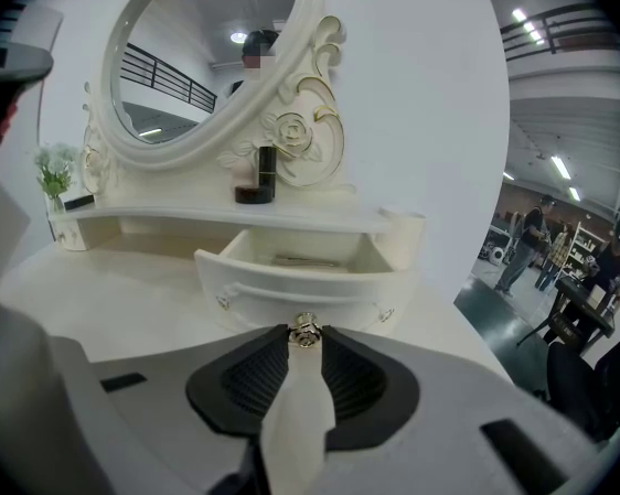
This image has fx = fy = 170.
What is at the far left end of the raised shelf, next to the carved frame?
It is a small bunch of white flowers with green stems in a vase.
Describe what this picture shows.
A gripper is at the ornate knob of a small drawer in a white dressing table, with people and equipment in a large indoor space in the background on the right.
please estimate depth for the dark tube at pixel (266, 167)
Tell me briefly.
It's 0.215 m away.
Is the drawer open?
Yes, the drawer is pulled open.
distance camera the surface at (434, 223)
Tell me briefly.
The depth is 0.340 m.
